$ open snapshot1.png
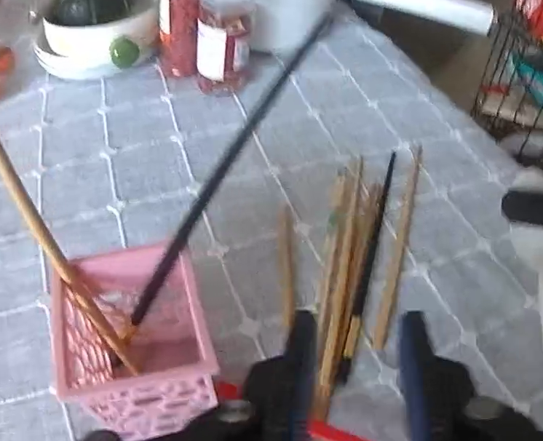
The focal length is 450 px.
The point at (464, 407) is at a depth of seven centimetres.
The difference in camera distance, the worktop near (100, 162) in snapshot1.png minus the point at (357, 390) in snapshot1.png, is twelve centimetres.
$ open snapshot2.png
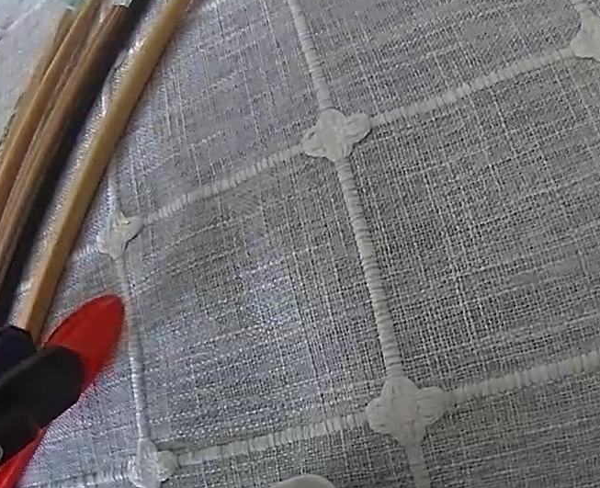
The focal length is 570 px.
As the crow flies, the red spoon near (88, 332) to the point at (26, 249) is five centimetres.
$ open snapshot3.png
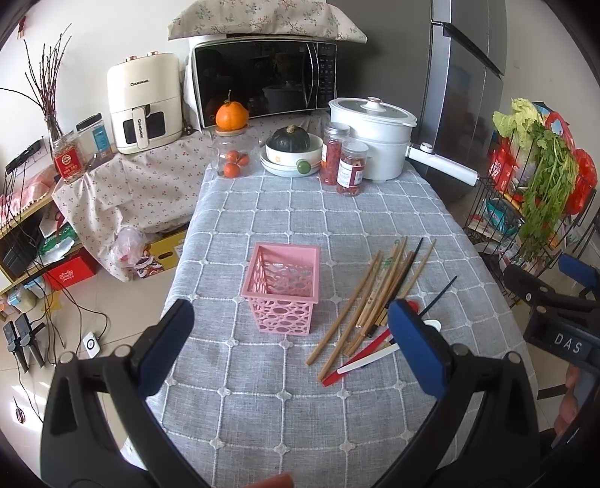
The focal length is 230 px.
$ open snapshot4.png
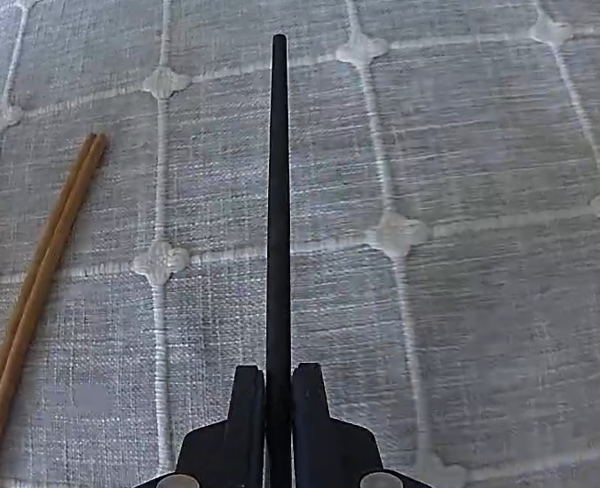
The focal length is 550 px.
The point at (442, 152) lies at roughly sixteen centimetres from the camera.
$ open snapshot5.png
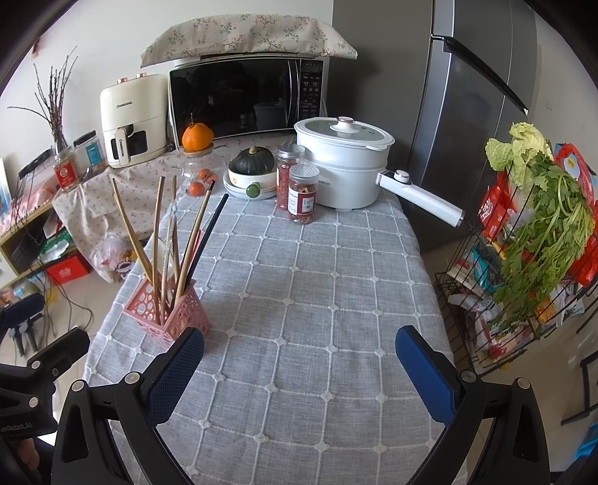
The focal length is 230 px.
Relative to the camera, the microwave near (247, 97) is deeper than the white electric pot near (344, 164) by eight centimetres.
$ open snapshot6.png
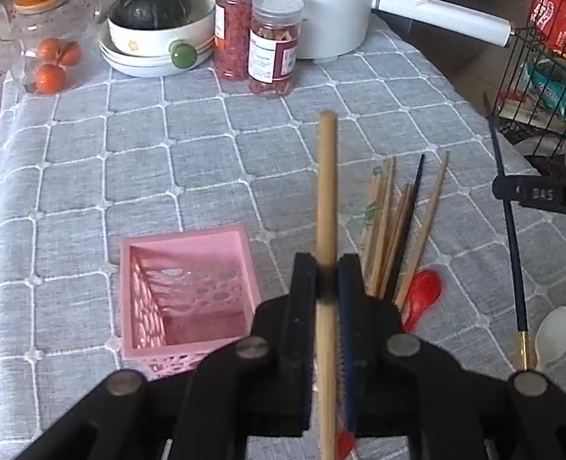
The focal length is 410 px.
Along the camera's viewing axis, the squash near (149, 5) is forty-four centimetres out.
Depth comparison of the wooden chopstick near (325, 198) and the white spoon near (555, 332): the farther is the white spoon.
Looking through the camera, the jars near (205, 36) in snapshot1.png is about forty-two centimetres away.
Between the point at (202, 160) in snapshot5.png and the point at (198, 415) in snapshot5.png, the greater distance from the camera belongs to the point at (202, 160) in snapshot5.png.
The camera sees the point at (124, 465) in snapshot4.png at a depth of fourteen centimetres.
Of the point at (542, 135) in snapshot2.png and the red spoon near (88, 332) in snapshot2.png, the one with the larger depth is the red spoon near (88, 332) in snapshot2.png.
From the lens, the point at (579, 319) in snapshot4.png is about fourteen centimetres away.
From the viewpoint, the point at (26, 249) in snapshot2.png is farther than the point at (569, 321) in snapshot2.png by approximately eight centimetres.
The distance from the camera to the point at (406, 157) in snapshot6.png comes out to forty-three centimetres.
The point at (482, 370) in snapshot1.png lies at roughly twenty-eight centimetres from the camera.
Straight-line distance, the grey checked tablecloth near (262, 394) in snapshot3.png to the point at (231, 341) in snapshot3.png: eight centimetres.
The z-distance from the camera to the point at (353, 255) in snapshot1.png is thirty-five centimetres.
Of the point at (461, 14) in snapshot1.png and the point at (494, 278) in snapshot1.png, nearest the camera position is the point at (494, 278) in snapshot1.png.
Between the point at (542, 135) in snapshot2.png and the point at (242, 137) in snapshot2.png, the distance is eight centimetres.
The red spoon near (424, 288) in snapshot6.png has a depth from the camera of thirty-three centimetres.
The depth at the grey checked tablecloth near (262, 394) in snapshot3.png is twenty-two centimetres.
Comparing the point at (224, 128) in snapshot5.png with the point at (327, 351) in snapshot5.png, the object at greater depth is the point at (224, 128) in snapshot5.png.
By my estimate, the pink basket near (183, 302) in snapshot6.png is twenty-nine centimetres from the camera.
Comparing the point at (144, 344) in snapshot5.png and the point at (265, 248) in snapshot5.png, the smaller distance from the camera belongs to the point at (144, 344) in snapshot5.png.
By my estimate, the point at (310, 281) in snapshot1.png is thirty-three centimetres from the camera.
